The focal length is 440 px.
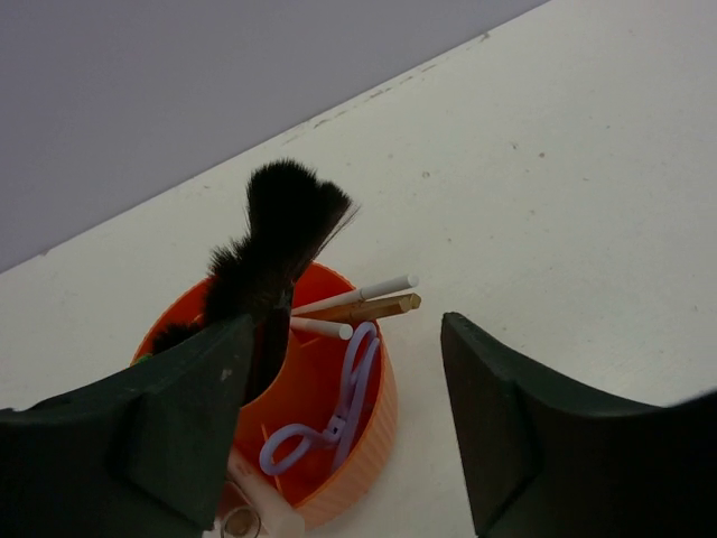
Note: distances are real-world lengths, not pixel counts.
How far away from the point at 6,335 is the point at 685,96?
0.68m

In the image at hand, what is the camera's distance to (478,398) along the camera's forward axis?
10.5cm

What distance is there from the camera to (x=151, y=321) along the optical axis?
0.38 m

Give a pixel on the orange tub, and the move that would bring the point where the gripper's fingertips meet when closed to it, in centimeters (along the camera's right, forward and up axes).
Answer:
[370,438], offset (1.0, 6.0, -6.2)

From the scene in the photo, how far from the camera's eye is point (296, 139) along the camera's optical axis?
486 millimetres

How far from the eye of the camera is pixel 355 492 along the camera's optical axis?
232 millimetres

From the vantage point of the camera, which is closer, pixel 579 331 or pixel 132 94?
pixel 579 331

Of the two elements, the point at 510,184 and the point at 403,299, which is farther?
the point at 510,184

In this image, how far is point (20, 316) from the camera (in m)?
0.42

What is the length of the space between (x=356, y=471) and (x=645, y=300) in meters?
0.24

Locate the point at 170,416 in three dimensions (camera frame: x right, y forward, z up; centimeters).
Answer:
(-3.9, 8.8, -2.9)

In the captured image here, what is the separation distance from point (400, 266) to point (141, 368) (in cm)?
28.4

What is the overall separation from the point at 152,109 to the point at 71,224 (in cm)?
15.5

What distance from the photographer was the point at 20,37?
33.9 cm

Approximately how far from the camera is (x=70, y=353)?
38.2 centimetres

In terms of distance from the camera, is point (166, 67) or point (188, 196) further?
point (188, 196)

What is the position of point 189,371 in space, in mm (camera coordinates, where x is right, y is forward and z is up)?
(-38, 97, -22)

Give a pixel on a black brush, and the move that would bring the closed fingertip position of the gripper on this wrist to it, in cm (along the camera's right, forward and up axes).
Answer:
(286, 224), offset (-2.0, -0.1, 3.3)

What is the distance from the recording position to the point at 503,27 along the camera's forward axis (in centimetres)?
53.3

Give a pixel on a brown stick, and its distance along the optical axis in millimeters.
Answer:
[370, 308], 215 millimeters
